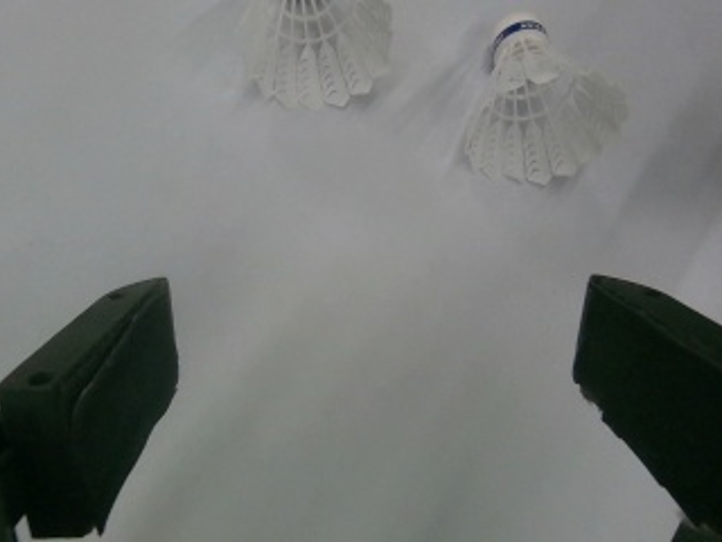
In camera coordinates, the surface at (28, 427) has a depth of 6.1 centimeters.
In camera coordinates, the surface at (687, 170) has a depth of 27.3 centimeters.
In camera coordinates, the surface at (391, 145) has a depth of 22.6 centimeters.
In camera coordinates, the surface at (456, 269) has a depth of 22.1 centimeters.
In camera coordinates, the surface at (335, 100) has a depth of 22.2 centimeters.
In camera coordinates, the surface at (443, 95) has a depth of 24.1 centimeters.
